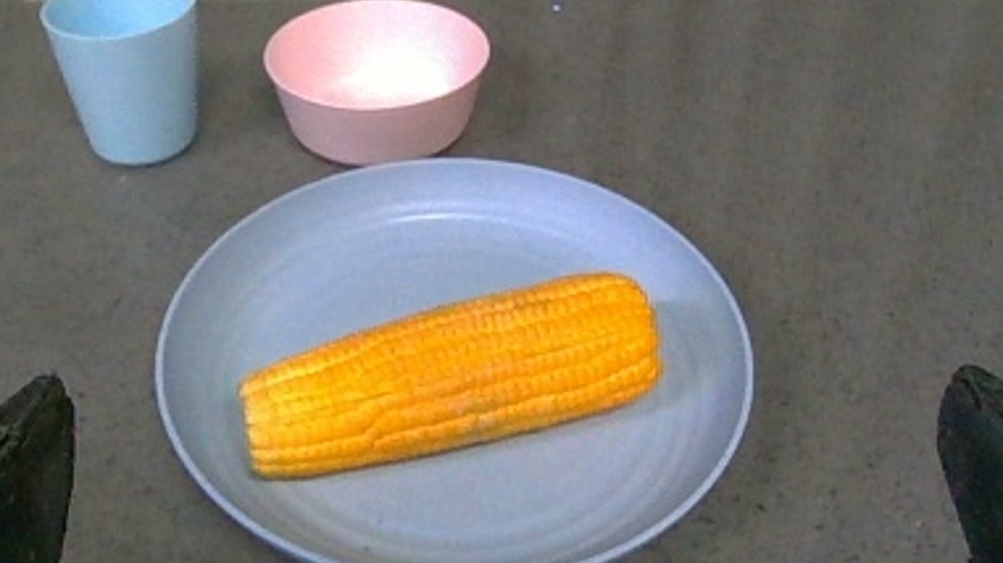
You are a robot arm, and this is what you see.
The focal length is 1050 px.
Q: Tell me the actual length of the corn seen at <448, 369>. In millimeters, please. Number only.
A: 150
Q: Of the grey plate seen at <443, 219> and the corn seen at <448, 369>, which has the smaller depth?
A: corn
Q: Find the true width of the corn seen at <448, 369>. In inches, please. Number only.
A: 2.0
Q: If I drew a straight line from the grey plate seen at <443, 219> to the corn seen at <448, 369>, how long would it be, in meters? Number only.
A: 0.136
